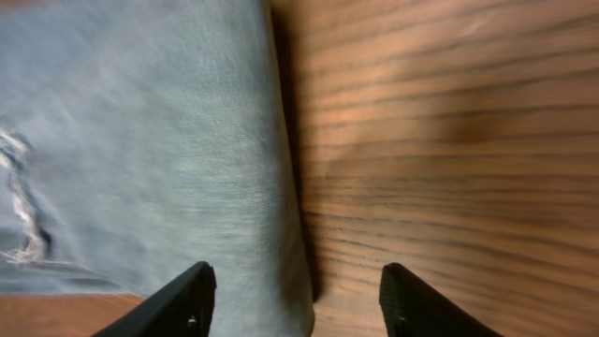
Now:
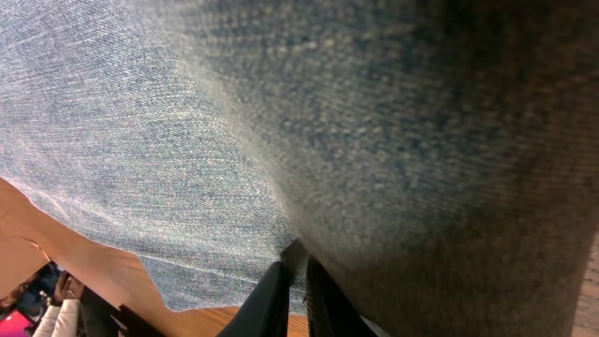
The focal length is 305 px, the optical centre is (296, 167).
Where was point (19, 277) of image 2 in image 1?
out of view
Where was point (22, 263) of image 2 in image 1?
out of view
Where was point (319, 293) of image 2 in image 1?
on the gripper
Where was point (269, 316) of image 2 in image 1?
on the gripper
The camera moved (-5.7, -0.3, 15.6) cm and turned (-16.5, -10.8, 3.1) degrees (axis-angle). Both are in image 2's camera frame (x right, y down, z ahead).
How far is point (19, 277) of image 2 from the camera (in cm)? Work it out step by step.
Match in image 1: out of view, so can't triangulate
Estimated depth: about 72.5 cm
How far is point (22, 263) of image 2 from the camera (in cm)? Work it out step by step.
Match in image 1: out of view, so can't triangulate
Estimated depth: about 72.3 cm
